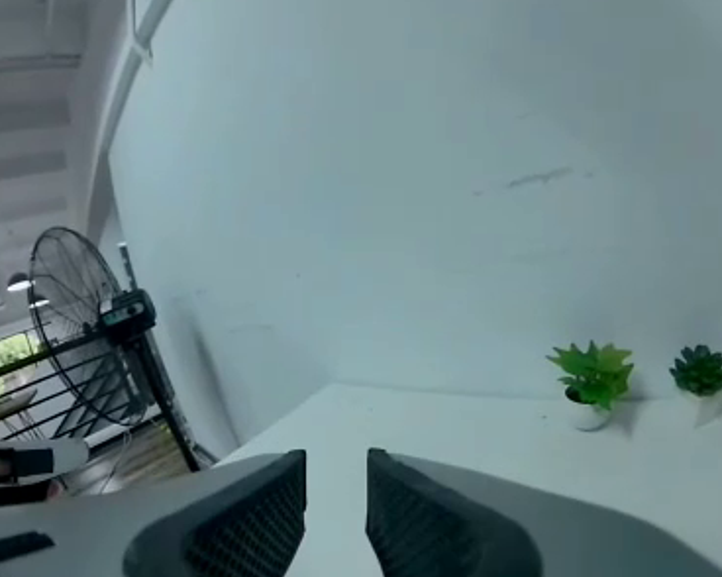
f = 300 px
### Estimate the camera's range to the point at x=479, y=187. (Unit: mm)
370 millimetres

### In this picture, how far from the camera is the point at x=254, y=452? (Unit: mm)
417 millimetres

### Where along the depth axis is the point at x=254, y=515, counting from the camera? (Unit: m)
0.068 metres

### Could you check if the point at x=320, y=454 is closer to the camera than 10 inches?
no

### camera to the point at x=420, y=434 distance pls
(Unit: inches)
15.0 inches

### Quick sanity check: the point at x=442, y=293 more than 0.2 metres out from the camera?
yes

